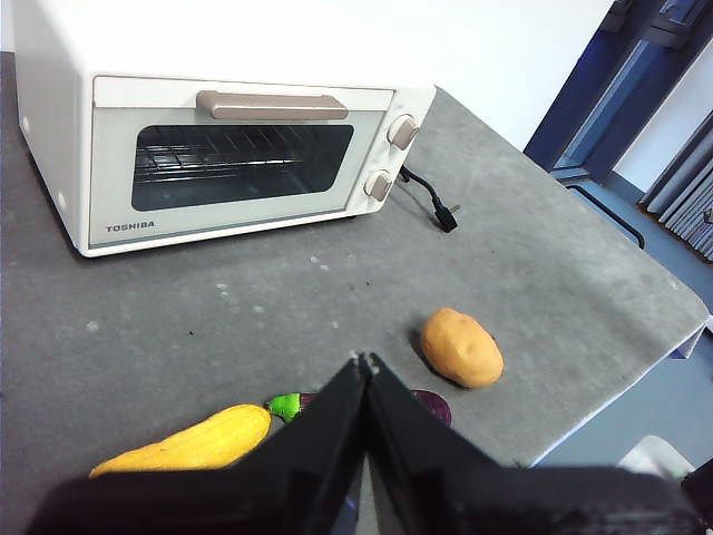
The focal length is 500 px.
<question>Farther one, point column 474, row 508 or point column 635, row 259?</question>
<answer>Point column 635, row 259</answer>
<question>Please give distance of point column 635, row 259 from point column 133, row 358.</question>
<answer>828mm</answer>
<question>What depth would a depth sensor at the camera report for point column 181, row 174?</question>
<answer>446mm</answer>
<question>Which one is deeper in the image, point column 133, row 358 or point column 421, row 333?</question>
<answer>Point column 421, row 333</answer>
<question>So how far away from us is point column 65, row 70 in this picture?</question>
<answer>367mm</answer>
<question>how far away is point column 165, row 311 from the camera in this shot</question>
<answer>466mm</answer>
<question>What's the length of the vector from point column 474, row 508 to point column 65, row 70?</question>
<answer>423mm</answer>
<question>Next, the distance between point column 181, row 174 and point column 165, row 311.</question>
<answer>126mm</answer>
